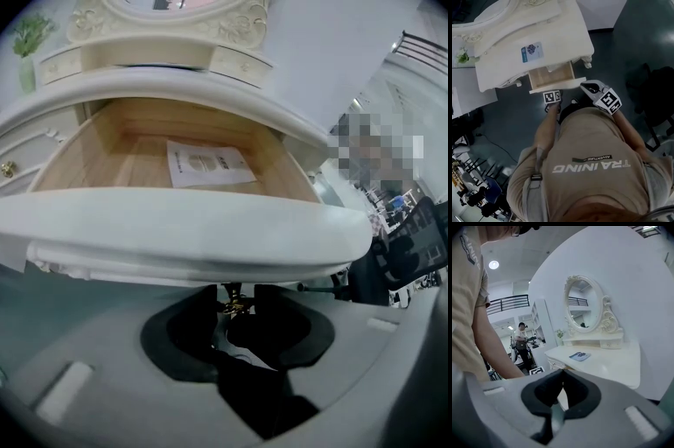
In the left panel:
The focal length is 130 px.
Point (312, 144) is at a depth of 0.183 m.
Measured from the camera, the farther of point (311, 163) and point (279, 109) is point (311, 163).
Along the camera's viewing axis, point (305, 158) is 0.237 m out.
The distance from the camera to point (311, 113) comes out to 0.466 m.
In camera coordinates, point (311, 174) has a depth of 0.273 m.
